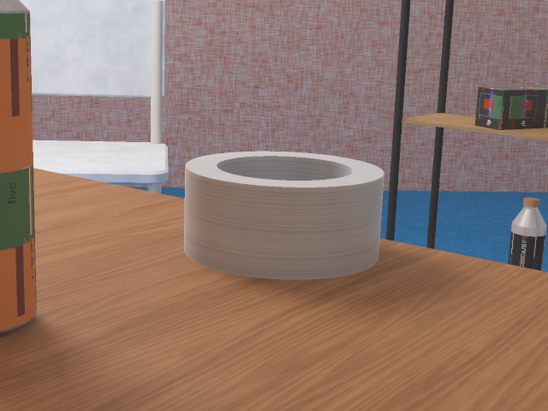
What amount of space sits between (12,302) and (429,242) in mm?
1638

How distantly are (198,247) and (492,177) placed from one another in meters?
3.870

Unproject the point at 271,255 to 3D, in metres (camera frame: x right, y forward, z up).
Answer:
(-0.001, 0.449, -0.025)

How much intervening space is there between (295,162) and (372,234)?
3.16 inches

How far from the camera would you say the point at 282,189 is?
441 millimetres

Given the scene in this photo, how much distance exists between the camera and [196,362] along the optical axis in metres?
0.343

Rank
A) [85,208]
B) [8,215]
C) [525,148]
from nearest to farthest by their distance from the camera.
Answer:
[8,215], [85,208], [525,148]

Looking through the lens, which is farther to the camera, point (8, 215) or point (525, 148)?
point (525, 148)

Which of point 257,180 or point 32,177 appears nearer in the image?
point 32,177

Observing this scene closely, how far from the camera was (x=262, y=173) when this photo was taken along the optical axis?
1.744 ft

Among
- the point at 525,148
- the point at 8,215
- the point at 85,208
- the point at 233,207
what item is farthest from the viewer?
the point at 525,148

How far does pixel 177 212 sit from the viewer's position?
1.923 ft

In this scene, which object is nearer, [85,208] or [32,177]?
[32,177]

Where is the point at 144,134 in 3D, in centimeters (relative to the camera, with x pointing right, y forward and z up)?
(-57.7, 394.7, 31.4)

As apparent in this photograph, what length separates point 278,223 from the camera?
44.5cm

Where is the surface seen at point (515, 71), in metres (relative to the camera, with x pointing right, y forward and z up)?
(1.114, 4.085, 0.617)

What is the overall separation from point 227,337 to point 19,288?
87 millimetres

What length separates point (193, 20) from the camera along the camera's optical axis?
3.863 meters

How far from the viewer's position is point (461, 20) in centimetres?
400.3

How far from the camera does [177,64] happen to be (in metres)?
3.896

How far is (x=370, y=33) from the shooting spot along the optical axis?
156.18 inches

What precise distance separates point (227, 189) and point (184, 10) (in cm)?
352.0

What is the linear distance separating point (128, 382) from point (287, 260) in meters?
0.144
